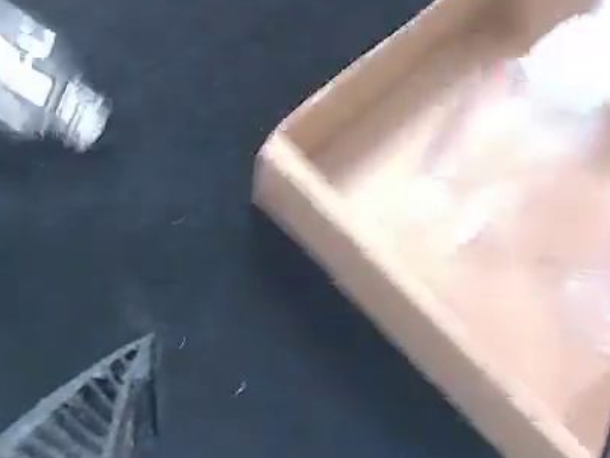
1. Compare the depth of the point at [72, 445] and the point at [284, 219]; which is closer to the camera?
point at [72, 445]
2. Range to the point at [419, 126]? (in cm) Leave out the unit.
29.9
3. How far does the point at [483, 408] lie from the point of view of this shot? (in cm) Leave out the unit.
25.1
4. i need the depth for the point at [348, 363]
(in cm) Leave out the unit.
26.9
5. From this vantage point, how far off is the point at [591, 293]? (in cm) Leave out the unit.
28.8
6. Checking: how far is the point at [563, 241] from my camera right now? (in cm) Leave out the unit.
29.3
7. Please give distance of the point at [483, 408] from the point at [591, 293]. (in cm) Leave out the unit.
7.3
